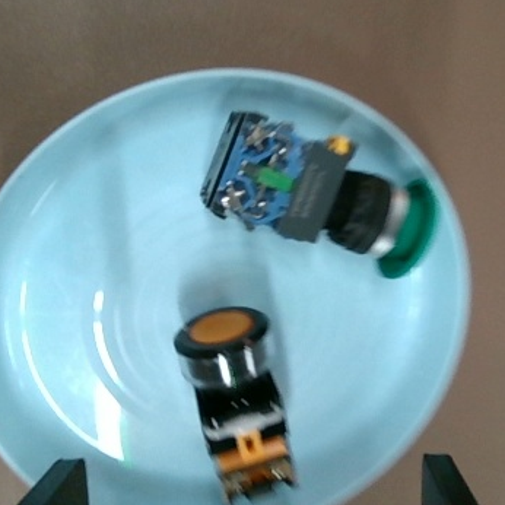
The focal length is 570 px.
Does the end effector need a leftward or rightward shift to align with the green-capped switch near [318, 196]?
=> Right
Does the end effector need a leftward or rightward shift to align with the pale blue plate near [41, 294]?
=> Left
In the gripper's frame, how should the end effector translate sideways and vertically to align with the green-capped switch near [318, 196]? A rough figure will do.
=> 2 cm to the right, 8 cm up
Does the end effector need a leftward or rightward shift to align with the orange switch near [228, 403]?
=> Left
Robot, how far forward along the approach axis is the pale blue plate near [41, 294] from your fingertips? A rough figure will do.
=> 4 cm
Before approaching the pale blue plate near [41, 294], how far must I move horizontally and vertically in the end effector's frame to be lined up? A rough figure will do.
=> 8 cm to the left, 4 cm up
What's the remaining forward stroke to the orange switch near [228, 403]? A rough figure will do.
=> 4 cm
